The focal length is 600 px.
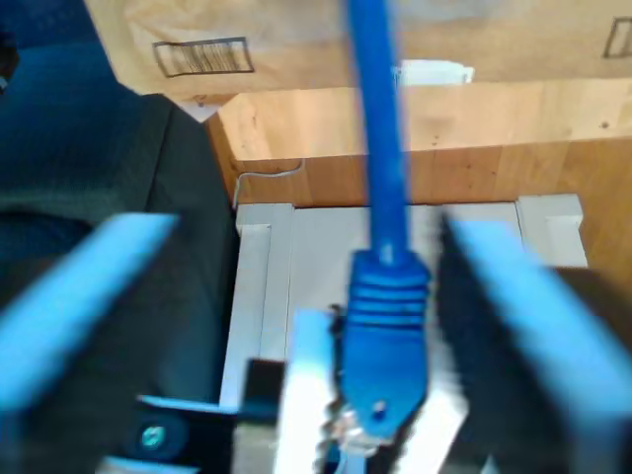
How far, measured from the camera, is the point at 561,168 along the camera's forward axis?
1.925 meters

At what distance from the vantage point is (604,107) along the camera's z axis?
0.647m

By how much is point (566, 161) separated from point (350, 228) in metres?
0.728

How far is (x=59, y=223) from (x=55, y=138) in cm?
15.5

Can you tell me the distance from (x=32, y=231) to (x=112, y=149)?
197mm

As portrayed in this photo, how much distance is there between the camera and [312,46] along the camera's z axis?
0.474 metres

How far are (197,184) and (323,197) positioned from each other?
0.642 meters

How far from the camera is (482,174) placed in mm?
1971

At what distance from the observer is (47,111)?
1.142m

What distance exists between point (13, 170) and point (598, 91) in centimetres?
93.4

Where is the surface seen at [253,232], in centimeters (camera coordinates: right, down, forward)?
(-24.6, -0.8, 211.4)

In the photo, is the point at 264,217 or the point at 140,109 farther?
the point at 264,217

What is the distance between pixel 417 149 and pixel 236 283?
53.83 inches

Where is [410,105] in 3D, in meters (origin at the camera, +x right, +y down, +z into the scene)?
(0.095, -0.142, 0.658)

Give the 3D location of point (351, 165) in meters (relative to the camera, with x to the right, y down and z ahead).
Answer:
(0.092, -0.231, 1.991)

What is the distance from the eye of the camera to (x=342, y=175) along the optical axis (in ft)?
6.653

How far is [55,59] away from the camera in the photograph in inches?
48.66

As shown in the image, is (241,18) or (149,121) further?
(149,121)

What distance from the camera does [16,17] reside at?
1.748 feet

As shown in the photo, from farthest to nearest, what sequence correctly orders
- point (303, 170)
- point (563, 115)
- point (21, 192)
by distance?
point (303, 170), point (21, 192), point (563, 115)

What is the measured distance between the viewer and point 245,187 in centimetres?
211.5

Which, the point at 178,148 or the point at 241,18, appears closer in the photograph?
the point at 241,18

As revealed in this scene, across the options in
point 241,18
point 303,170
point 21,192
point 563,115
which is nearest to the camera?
point 241,18
